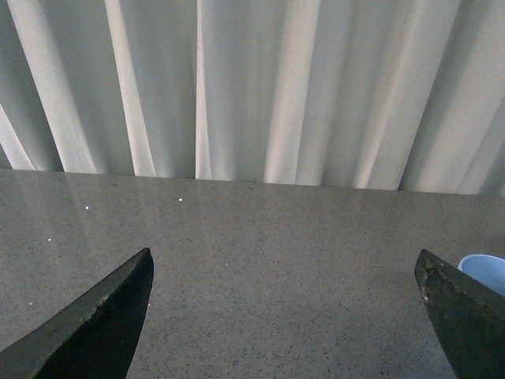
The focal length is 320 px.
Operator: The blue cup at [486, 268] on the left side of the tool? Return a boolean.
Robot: false
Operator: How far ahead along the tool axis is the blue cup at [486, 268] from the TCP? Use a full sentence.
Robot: Counting only the direction the gripper points, the blue cup at [486, 268] is ahead of the jaw tips by 0.187 m.
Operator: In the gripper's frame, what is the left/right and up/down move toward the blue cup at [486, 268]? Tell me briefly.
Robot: It's 0.259 m right and 0.182 m down.
